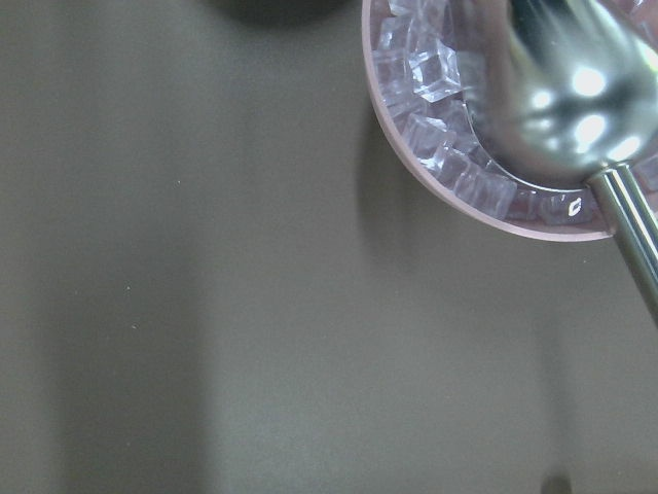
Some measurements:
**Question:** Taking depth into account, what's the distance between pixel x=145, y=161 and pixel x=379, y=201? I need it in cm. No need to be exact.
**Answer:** 15

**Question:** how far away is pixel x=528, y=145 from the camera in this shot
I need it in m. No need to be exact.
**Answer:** 0.23

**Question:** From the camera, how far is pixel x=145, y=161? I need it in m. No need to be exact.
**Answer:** 0.30

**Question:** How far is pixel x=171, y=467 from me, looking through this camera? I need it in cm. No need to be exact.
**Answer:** 30

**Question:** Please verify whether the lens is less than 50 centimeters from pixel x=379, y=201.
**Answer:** Yes.

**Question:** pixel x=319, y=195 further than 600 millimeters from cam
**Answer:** No.

